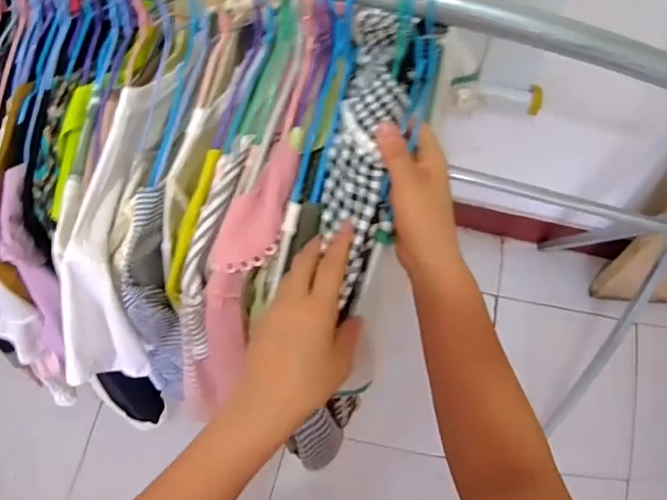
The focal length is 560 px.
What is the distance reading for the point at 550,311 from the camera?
4.981ft

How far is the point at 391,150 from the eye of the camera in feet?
1.45

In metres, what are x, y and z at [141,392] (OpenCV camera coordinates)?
(-0.268, 0.209, 0.747)

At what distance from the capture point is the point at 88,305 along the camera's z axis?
485mm

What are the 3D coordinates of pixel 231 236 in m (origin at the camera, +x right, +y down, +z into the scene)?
(-0.082, -0.010, 0.443)

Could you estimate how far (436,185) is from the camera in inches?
17.28

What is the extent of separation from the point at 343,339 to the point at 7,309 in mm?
405

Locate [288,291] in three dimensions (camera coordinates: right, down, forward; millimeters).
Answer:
(-33, 31, 419)

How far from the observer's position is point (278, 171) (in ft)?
1.49

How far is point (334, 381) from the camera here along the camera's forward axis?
41.3cm

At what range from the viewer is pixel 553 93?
50.67 inches

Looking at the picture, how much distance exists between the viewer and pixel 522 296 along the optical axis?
1.58 m

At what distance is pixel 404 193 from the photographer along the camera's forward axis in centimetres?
43.6
